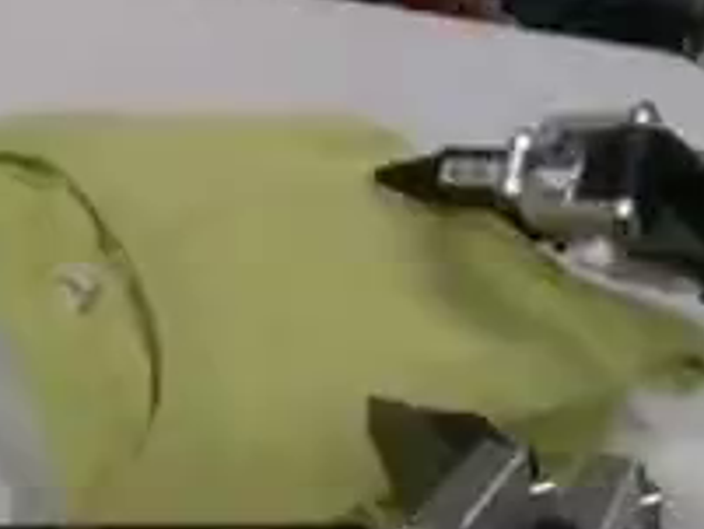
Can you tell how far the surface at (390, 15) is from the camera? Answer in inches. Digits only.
30.2
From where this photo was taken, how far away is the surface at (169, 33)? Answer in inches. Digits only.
23.3
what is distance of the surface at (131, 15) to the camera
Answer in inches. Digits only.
23.5
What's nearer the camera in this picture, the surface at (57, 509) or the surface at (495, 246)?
surface at (57, 509)
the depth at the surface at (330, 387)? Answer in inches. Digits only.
14.5
